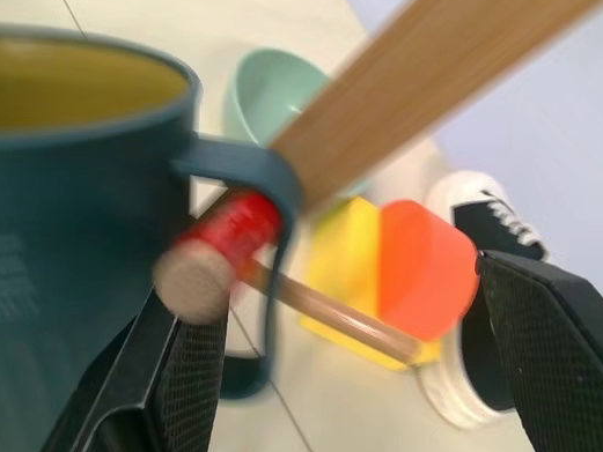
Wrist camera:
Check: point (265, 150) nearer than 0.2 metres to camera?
yes

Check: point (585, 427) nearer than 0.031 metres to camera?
no

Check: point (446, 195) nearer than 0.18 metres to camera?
no

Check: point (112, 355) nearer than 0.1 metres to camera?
yes

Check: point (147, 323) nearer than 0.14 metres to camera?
yes

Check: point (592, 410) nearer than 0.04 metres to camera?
no

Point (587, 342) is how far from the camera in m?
0.065 metres

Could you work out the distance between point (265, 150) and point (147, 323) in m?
0.042 metres

